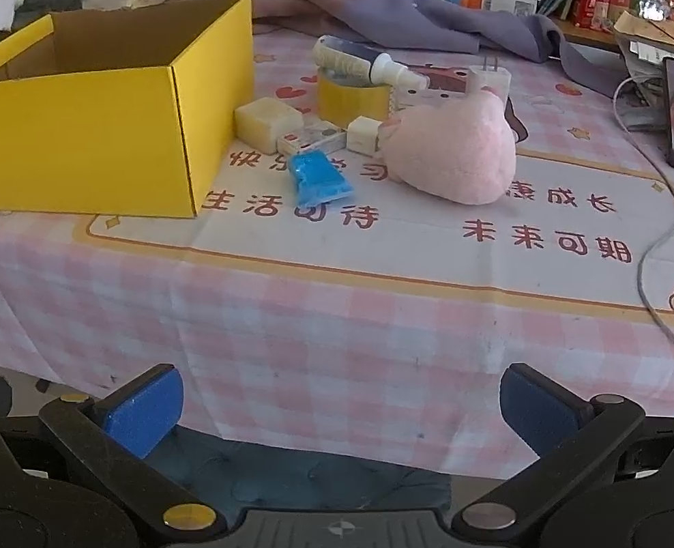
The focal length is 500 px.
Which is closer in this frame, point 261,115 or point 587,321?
point 587,321

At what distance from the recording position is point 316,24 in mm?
683

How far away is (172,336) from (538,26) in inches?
25.51

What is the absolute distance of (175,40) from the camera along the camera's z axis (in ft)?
1.525

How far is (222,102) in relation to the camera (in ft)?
1.309

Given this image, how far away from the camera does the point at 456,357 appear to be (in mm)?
299

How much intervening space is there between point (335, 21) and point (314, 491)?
31.07 inches

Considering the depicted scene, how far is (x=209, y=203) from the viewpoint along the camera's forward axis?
0.378 meters

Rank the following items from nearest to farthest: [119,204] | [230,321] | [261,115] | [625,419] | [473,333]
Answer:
[625,419], [473,333], [230,321], [119,204], [261,115]

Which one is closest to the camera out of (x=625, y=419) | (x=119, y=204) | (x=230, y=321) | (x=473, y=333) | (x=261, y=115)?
(x=625, y=419)

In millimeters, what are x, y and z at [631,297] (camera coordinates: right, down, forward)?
(204, 19, 312)

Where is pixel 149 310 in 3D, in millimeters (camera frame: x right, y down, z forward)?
(-128, 26, 333)

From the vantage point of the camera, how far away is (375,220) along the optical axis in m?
0.367

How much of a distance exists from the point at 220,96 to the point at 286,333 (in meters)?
0.207

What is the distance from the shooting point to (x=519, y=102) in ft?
1.770

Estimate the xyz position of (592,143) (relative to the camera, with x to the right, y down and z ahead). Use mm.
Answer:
(270, -134, 477)

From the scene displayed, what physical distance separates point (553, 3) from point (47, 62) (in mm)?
759

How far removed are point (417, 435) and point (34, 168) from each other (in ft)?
1.172

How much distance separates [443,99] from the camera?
1.762 ft

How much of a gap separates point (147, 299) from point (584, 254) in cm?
31.1

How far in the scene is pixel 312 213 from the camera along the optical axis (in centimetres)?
37.1

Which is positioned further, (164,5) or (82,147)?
(164,5)

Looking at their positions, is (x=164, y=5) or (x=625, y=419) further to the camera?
(x=164, y=5)
